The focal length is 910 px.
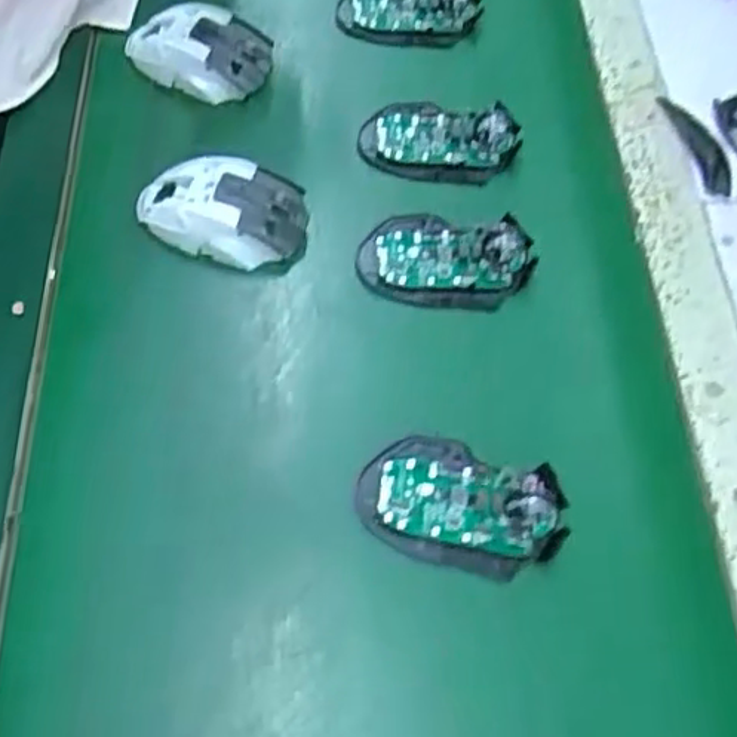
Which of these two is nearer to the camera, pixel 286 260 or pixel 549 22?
pixel 286 260

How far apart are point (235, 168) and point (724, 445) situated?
355mm

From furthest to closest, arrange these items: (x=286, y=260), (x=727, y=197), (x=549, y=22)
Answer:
(x=549, y=22)
(x=727, y=197)
(x=286, y=260)

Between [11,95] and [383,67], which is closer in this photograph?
[11,95]

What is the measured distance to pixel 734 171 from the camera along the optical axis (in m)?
0.694

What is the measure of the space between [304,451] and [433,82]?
0.420 metres

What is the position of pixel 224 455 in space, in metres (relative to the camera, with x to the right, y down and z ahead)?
(-0.086, 0.052, 0.539)

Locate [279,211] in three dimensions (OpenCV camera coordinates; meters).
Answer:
(-0.060, -0.105, 0.604)

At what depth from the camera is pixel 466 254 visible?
2.022 ft

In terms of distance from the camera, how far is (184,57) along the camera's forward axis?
0.666 metres

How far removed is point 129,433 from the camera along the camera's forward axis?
21.99 inches

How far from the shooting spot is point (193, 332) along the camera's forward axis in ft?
1.940

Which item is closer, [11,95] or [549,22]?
[11,95]

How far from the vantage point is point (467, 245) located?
618mm

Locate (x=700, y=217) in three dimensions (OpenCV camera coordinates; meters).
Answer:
(0.236, -0.109, 0.671)

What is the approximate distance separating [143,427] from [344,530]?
142 millimetres

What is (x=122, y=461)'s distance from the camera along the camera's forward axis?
54.5cm

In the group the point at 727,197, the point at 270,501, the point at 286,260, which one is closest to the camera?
the point at 270,501

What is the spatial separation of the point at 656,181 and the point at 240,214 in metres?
0.310

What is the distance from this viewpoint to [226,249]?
1.965 feet

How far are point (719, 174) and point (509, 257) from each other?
0.189 metres

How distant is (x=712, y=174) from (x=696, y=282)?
10.1cm

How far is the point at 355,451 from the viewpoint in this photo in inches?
21.44
